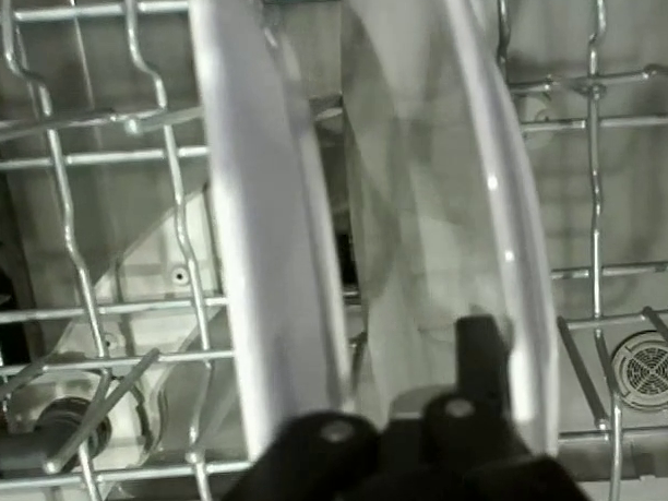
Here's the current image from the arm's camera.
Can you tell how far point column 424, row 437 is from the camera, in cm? 11.9 centimetres
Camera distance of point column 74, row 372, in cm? 35.6 centimetres
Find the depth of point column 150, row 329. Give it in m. 0.353 metres
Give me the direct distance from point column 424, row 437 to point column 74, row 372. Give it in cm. 26.7 centimetres
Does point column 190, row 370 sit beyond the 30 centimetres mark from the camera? Yep
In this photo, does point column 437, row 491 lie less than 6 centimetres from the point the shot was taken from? Nope
